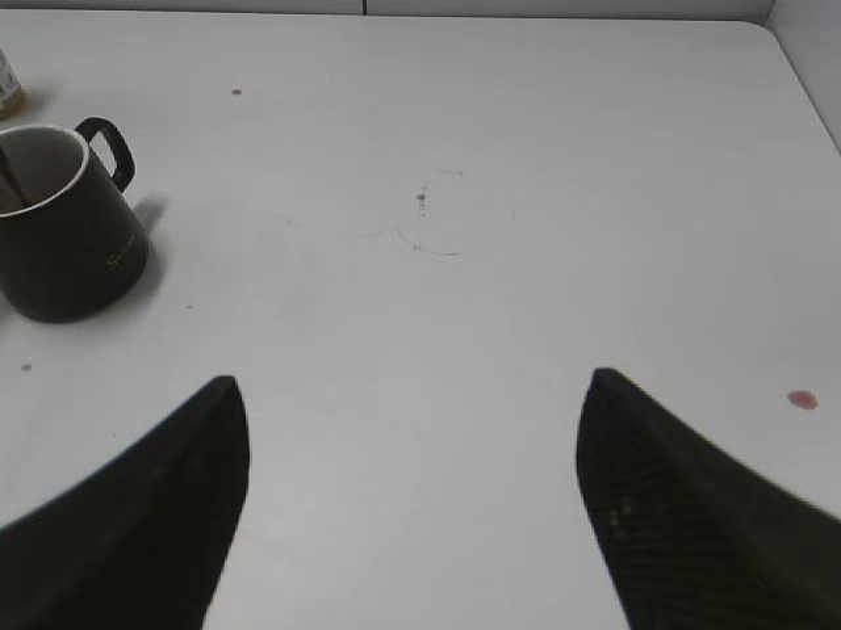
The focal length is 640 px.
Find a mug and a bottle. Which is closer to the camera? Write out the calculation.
Mug: pixel (74, 243), depth ≈ 36.0 cm
Bottle: pixel (13, 97), depth ≈ 53.4 cm
Compare the depths: 36.0 < 53.4
Answer: mug
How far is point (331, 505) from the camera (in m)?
0.329
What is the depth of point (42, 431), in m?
0.358
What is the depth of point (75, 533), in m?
0.071
